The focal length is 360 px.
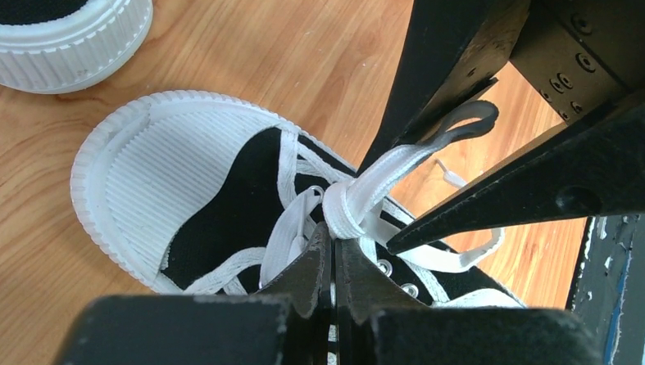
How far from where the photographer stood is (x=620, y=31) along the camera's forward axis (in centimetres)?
6.8

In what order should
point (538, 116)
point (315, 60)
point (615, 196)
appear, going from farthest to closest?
point (538, 116) > point (315, 60) > point (615, 196)

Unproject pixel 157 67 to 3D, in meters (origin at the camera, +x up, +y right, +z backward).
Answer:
(0.055, -0.079, -0.174)

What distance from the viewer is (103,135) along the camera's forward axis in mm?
129

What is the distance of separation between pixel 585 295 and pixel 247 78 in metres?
0.336

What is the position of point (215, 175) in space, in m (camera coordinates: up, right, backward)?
(0.003, -0.041, -0.140)

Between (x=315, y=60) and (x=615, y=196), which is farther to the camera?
(x=315, y=60)

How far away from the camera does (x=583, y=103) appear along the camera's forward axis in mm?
102

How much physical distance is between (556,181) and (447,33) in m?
0.041

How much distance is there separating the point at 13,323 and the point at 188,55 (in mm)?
136

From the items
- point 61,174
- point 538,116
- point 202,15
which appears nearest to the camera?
point 61,174

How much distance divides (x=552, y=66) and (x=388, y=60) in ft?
0.468

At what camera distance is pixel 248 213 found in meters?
0.143

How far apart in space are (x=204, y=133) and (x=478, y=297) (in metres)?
0.134

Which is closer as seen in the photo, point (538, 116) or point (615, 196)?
point (615, 196)

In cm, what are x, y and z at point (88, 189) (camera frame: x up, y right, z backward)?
(-0.2, -8.0, -12.5)

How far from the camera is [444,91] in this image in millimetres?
95

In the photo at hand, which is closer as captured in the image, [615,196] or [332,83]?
[615,196]

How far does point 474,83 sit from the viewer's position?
0.367 feet

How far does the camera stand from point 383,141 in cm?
11.4

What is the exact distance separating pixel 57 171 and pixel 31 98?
0.104ft

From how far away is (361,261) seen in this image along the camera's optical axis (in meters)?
0.101

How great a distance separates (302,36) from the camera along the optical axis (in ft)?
0.685
